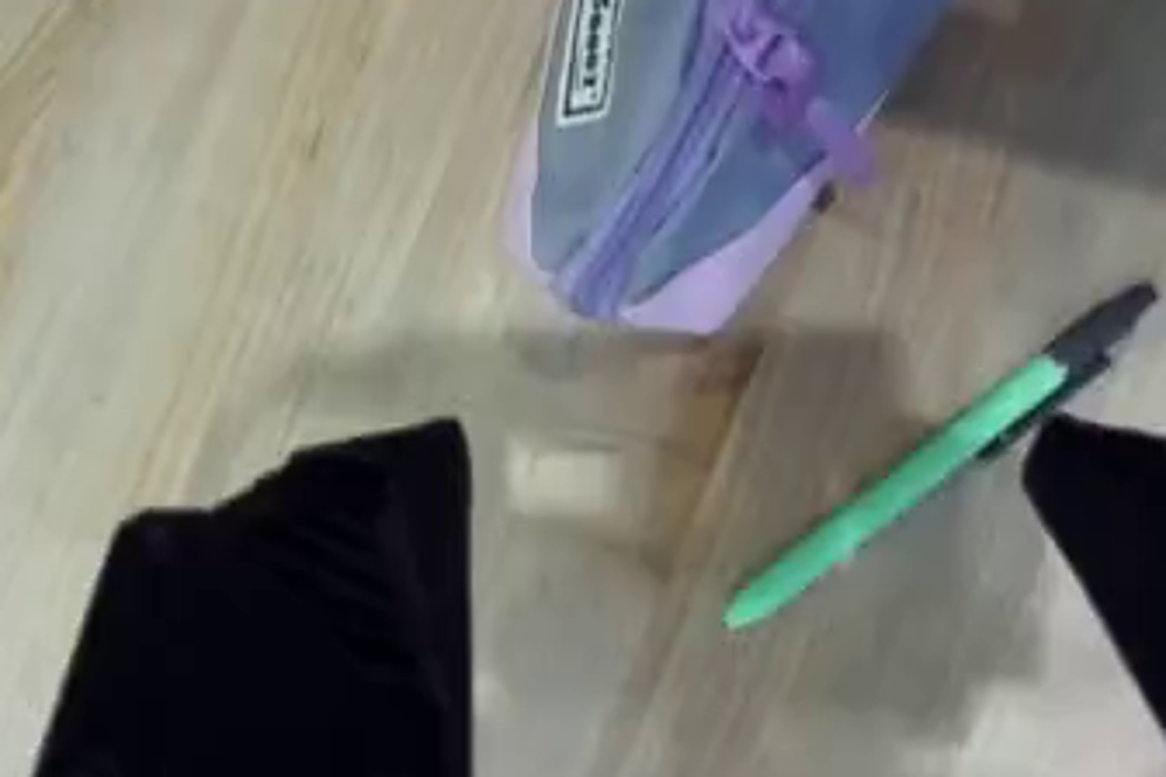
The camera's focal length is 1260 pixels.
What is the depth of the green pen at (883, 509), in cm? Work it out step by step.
Actual size ≈ 14.6 cm
Edges: (735, 627), (1157, 293)
Apparent size = √((1157 − 735)² + (627 − 293)²) = 538 px
Distance from the camera = focal length × actual size / apparent size = 1260 × 14.6 / 538 = 34.2 cm
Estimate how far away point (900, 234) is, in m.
0.36
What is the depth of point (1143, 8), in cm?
35.6
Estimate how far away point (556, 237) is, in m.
0.32
